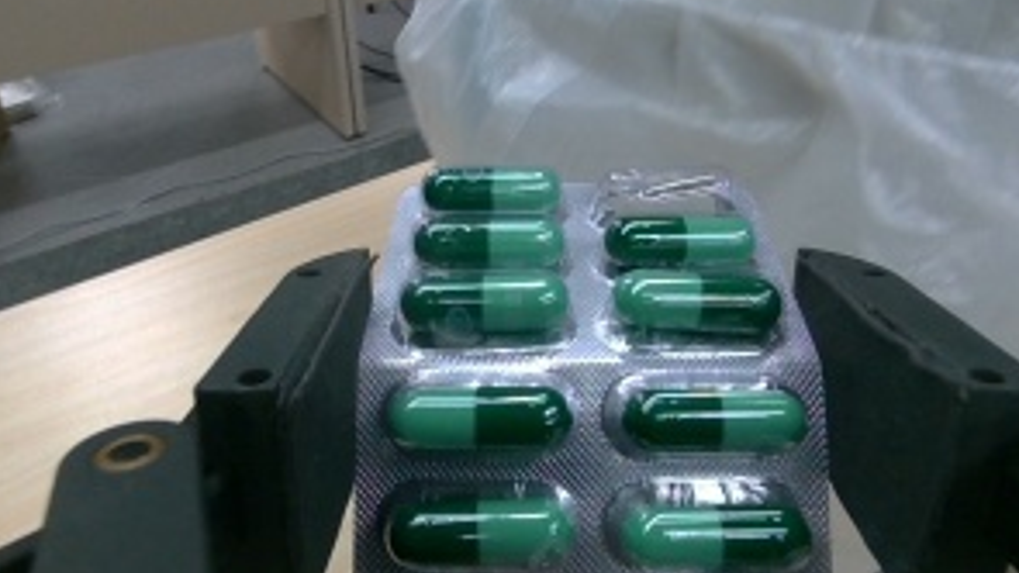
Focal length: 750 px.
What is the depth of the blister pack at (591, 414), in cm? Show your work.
True size ≈ 5.3 cm
Edges: (360, 414), (823, 414)
Size in the image = 823 - 360 = 463 px
Depth = focal length · true size / size in the image = 750 · 5.3 / 463 = 8.6 cm
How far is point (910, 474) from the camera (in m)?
0.075
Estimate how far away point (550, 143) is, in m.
0.176
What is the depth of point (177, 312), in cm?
42.9
